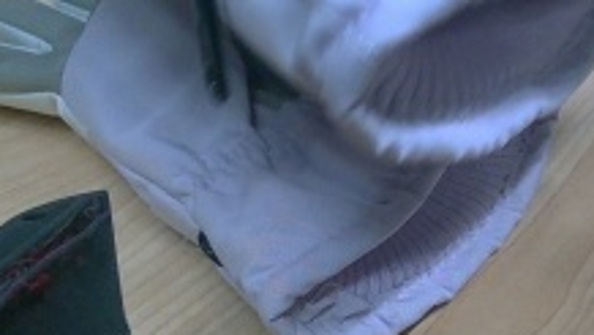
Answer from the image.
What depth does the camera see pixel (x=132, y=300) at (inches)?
It's about 6.6in away.
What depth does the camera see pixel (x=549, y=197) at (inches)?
It's about 7.2in away.
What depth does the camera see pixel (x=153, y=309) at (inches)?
It's about 6.4in away.
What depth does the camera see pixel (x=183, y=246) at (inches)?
It's about 7.1in away.
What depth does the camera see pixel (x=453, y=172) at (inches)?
It's about 6.5in away.
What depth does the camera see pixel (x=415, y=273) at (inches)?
It's about 6.0in away.
